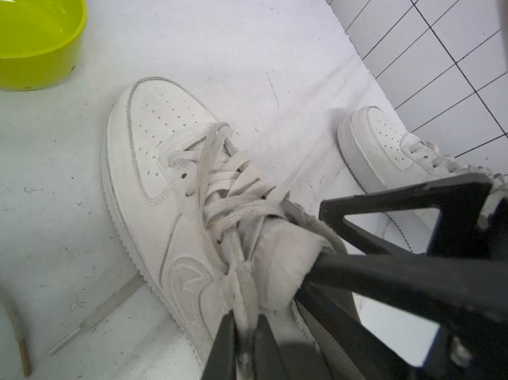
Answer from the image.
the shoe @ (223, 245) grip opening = 10 centimeters.
